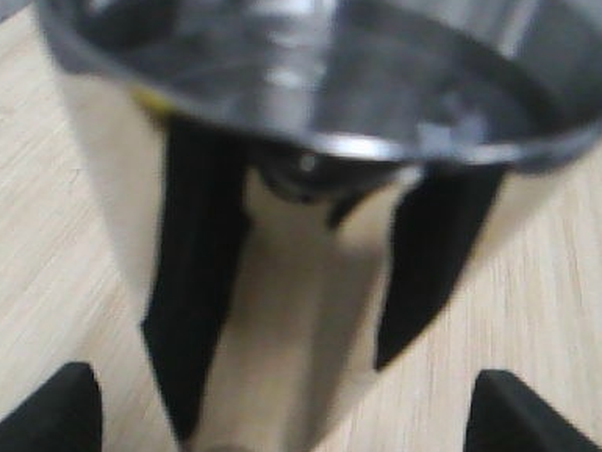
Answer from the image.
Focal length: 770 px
1. distance from camera to pixel (55,193)?
22.1 centimeters.
2. Along the viewing direction, how far away is pixel (319,182)?
6.3 centimeters.
3. In the actual world, pixel (330,391) is how far from pixel (454,63)?
4.3 centimeters.
4. Is pixel (330,391) or is pixel (232,274) the farther one from the camera?
Pixel (330,391).
